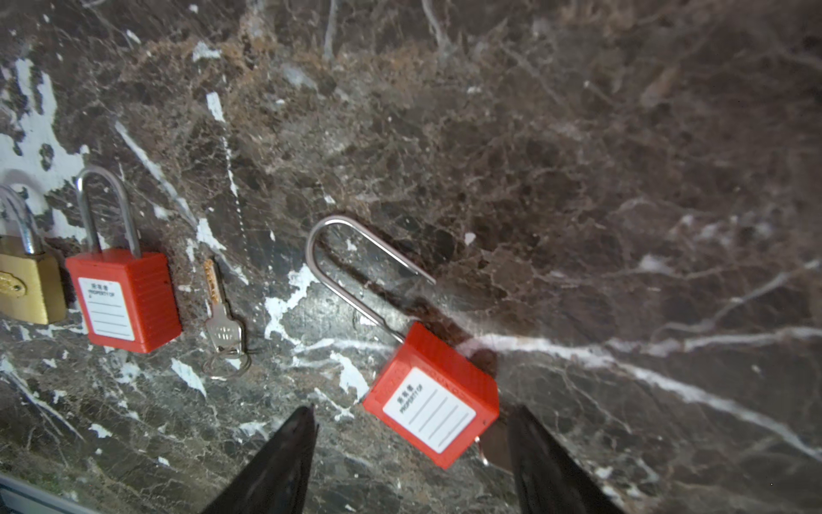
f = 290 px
From the camera's view, is the claim 'the red padlock at (x=430, y=396) is not right of the loose silver key at (x=221, y=311)' mistaken?
Answer: yes
If the loose silver key at (x=221, y=311) were pushed directly toward the centre of the photo, which way would it move in the image, right or left?
Answer: right
When a scanner sweeps this picture from top to bottom, does it reach the loose silver key at (x=221, y=311) earlier than the red padlock at (x=430, y=396)?
Answer: yes
